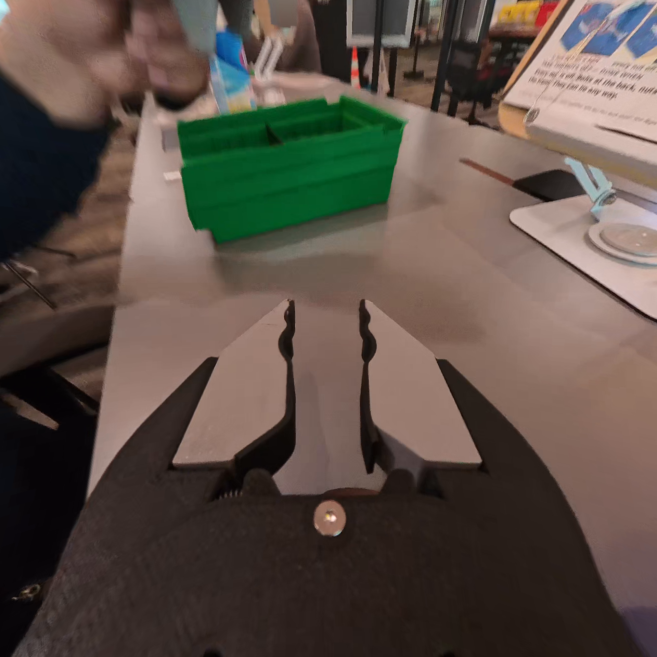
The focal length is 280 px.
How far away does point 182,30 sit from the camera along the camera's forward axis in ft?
0.57

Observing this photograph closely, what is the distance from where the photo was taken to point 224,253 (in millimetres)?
366

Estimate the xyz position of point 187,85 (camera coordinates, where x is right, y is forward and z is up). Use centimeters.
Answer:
(-10.3, 20.2, 17.8)

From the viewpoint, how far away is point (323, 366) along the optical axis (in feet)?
0.79

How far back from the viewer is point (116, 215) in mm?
2160

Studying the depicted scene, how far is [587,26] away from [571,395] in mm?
330

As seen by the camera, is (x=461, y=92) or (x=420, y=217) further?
(x=461, y=92)

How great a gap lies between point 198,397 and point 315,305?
0.22 meters

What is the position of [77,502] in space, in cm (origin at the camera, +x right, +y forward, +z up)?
(-23.9, 26.2, -16.5)

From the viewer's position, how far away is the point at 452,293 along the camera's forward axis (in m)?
0.29

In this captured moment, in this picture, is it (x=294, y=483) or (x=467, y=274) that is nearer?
(x=294, y=483)

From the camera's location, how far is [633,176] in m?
0.22

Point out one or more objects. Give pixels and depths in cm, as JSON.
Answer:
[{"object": "green divided bin", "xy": [291, 192], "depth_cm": 35.7}, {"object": "grey table", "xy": [426, 320], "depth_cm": 26.8}]

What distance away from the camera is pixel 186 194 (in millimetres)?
313

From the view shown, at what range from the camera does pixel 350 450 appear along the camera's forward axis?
194 mm

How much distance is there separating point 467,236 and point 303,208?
221 millimetres

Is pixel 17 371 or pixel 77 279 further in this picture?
pixel 77 279

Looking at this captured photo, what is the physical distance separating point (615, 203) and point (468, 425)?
50.2 cm
